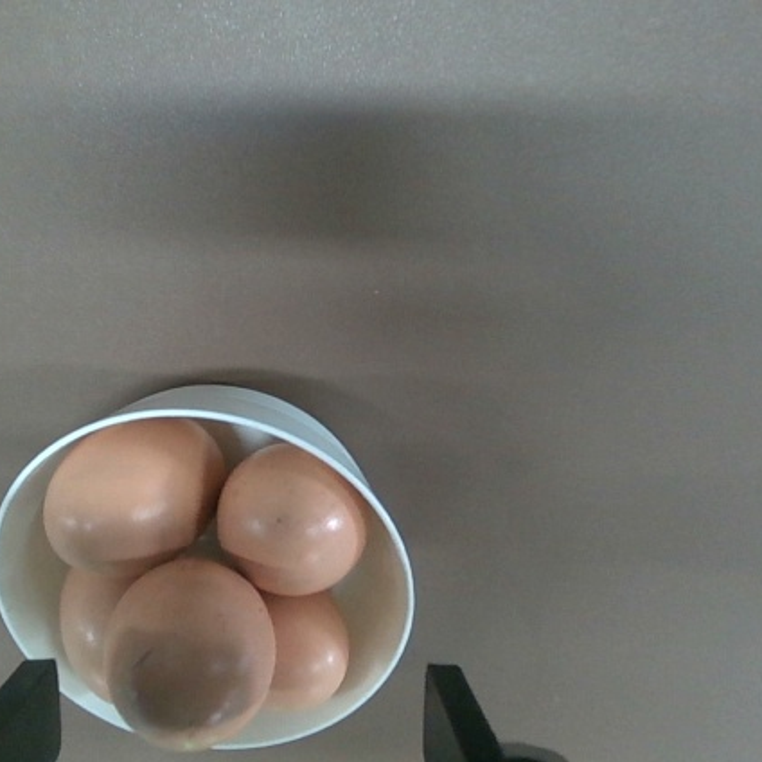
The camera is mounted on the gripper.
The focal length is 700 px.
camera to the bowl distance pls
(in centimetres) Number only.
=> 19.3
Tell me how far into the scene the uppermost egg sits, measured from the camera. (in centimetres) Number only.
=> 16.4
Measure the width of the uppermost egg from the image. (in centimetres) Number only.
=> 4.2
